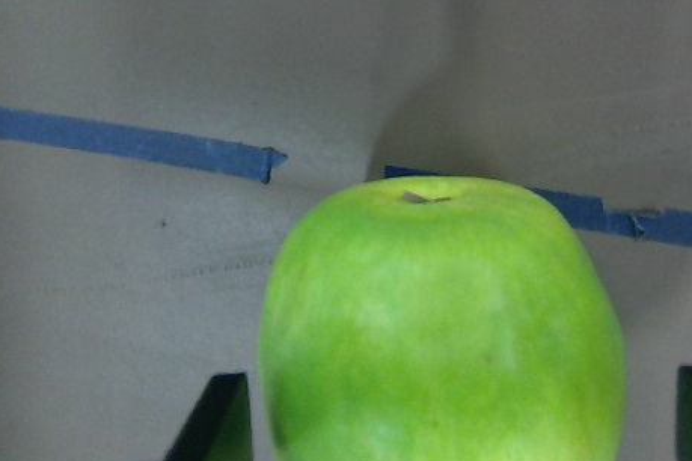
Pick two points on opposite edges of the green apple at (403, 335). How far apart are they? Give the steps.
True size ≈ 7.6 cm
Opposite edges: (260, 335), (621, 335)
Size in pixels = 621 − 260 = 361 px
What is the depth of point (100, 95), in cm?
20.1
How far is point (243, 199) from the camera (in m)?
0.20
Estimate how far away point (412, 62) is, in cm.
18.3
